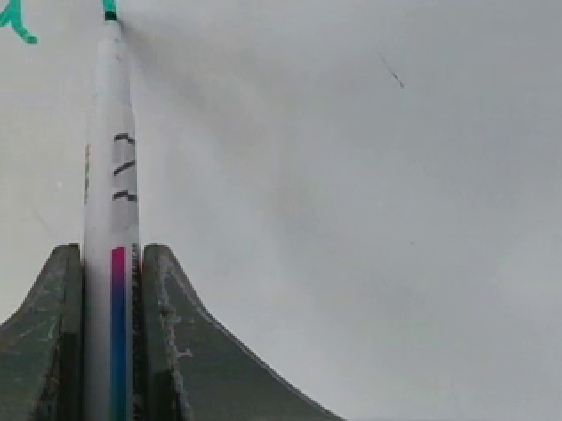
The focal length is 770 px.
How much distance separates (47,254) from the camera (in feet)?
0.781

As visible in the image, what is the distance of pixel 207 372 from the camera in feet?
0.282

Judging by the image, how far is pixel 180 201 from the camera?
0.749 feet

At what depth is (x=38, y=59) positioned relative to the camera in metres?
0.189

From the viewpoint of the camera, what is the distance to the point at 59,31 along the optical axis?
7.22 inches

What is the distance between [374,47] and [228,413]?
129 mm

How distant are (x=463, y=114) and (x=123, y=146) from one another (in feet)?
0.285

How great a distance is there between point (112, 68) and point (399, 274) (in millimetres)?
107

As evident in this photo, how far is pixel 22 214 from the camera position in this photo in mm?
228

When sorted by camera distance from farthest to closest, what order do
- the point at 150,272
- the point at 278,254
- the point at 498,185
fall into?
1. the point at 278,254
2. the point at 498,185
3. the point at 150,272

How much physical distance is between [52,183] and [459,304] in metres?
0.123

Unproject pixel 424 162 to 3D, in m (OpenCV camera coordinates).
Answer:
(0.035, -0.013, 0.206)

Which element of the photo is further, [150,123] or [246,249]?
[246,249]

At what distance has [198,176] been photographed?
0.221m

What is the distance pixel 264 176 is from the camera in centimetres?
21.7

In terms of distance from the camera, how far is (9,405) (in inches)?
2.78

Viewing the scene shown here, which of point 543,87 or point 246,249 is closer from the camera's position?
point 543,87

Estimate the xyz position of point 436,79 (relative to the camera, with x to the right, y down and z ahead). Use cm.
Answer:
(3.6, -3.1, 19.0)

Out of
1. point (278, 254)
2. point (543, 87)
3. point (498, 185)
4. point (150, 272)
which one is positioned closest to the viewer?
point (150, 272)

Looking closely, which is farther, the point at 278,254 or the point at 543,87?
the point at 278,254

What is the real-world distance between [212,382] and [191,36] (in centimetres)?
12.2

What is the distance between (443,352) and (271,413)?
0.613 ft

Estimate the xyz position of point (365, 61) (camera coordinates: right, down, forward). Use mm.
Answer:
(19, -36, 189)
